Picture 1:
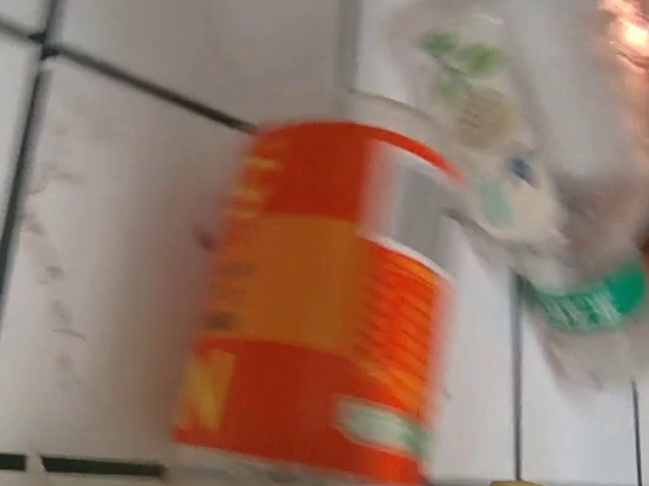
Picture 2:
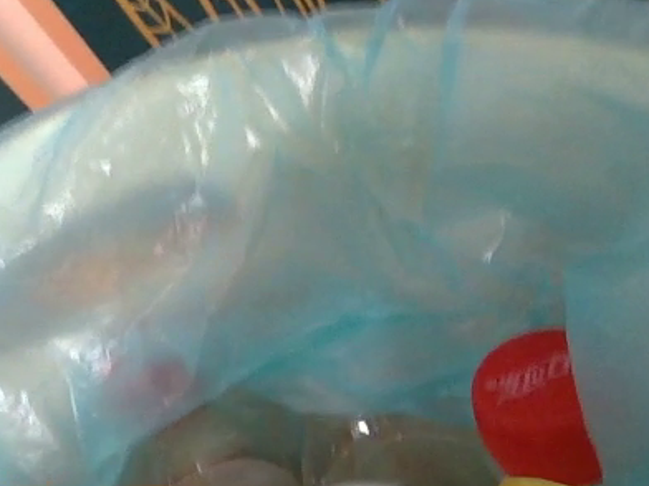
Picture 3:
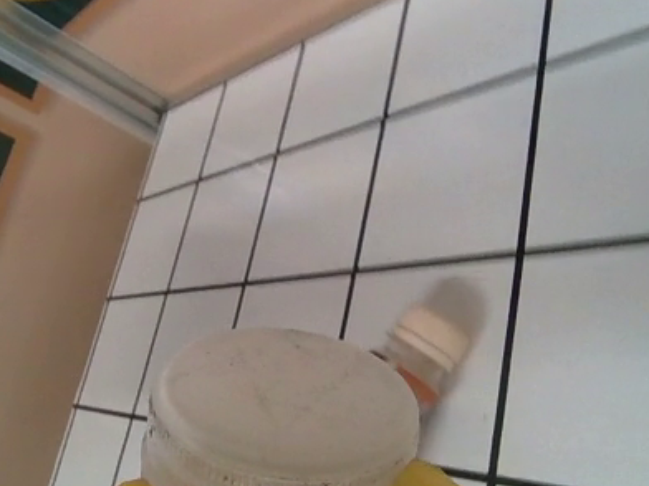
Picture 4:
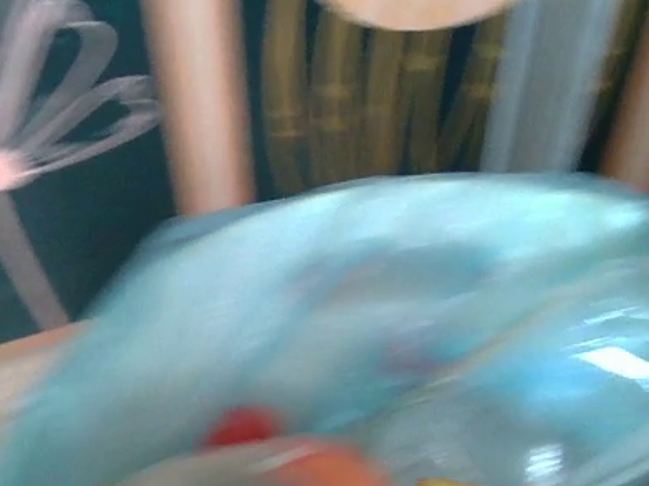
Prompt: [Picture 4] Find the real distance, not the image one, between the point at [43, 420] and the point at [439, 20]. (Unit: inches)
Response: approx. 14.6 in

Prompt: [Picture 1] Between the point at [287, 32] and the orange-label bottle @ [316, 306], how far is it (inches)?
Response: approx. 4.6 in

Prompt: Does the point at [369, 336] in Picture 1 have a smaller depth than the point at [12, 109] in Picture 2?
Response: yes

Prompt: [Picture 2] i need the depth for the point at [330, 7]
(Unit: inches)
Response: approx. 14.4 in

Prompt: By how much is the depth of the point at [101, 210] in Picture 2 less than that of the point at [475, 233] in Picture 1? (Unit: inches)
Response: 3.6 in

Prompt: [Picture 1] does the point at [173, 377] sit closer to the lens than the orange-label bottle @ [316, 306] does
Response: no

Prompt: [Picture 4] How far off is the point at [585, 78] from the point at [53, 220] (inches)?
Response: approx. 14.8 in

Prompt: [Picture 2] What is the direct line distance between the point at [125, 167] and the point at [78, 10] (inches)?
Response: approx. 7.3 in

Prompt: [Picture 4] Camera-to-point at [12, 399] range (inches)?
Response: approx. 18.5 in

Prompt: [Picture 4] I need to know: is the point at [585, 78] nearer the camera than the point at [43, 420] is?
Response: no

